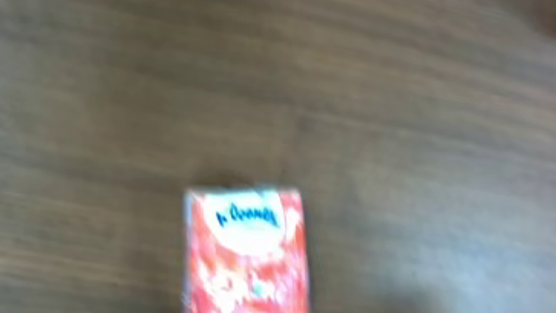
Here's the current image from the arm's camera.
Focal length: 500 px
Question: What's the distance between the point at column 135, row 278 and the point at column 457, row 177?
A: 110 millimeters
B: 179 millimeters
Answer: B

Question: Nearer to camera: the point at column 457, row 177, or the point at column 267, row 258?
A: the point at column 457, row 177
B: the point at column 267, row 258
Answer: B

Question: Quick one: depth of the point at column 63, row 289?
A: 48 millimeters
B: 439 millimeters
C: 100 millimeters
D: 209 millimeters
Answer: D

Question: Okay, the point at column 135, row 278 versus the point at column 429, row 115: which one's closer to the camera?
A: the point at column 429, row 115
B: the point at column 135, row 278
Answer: B

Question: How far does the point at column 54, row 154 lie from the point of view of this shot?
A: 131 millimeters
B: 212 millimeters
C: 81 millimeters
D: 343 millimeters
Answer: B

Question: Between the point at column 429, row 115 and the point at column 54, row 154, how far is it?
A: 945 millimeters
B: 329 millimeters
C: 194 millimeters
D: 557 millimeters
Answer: C

